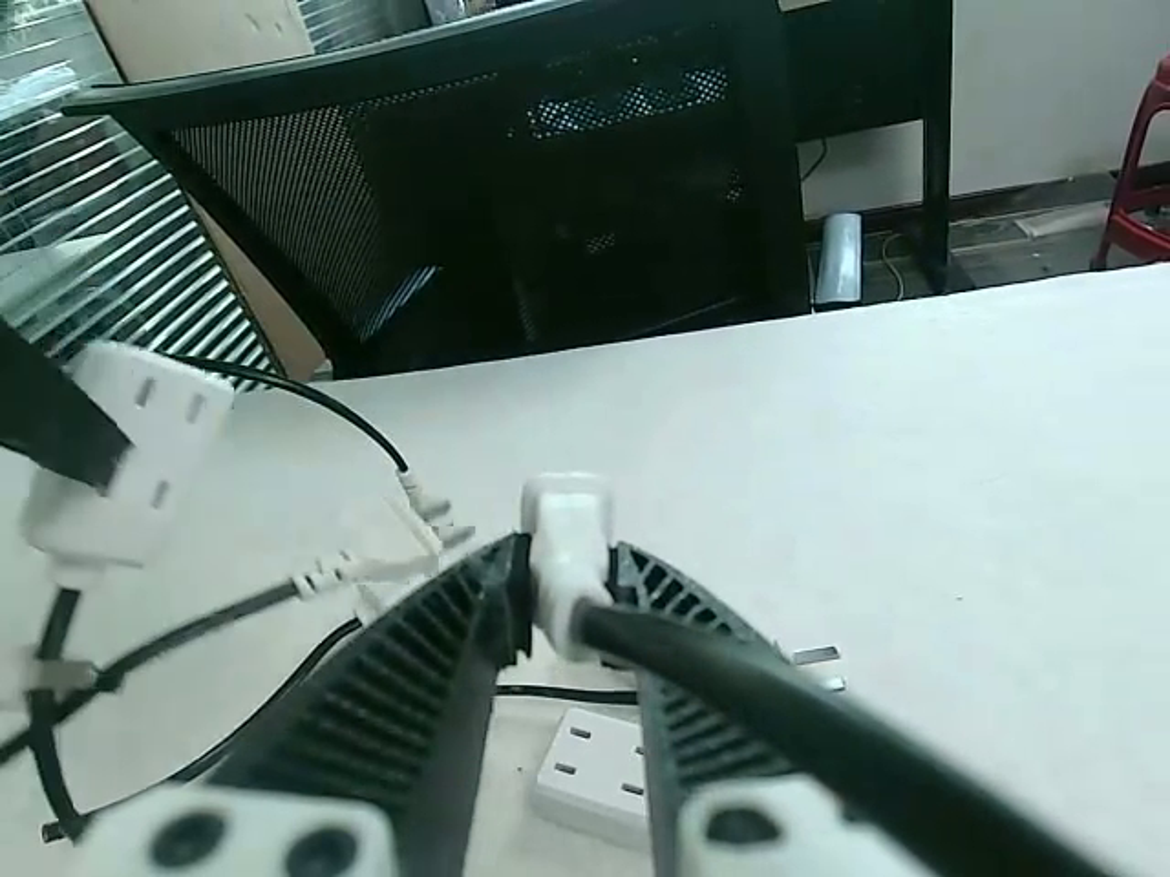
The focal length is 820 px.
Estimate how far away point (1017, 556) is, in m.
0.30
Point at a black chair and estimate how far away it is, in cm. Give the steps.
Location: (547, 185)
Edges: (220, 225), (795, 139)
Apparent size = sqrt((795 - 220)^2 + (225 - 139)^2) = 581 px
Physical size: about 43.4 cm
Depth = focal length * physical size / apparent size = 820 * 43.4 / 581 = 61.3 cm
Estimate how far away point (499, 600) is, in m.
0.12
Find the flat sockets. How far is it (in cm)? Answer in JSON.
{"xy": [595, 757], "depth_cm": 25.2}
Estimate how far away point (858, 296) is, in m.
0.75
